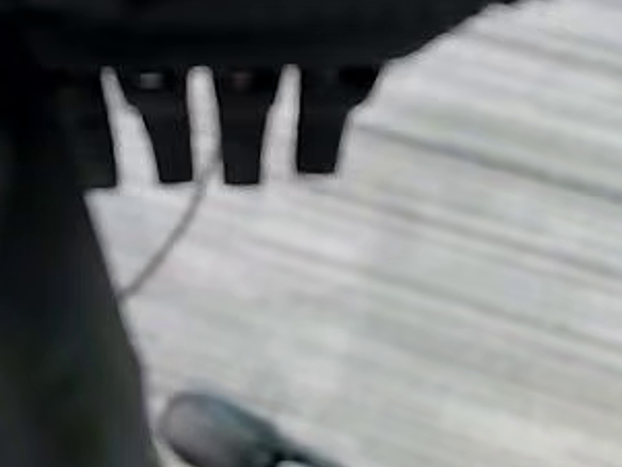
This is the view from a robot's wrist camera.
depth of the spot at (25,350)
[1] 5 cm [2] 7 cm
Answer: 2
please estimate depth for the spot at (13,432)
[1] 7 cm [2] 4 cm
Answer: 1
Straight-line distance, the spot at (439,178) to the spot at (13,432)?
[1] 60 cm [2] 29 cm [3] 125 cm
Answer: 1
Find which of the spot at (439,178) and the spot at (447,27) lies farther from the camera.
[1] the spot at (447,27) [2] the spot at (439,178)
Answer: 2
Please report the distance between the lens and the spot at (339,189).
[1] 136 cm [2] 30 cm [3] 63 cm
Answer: 3
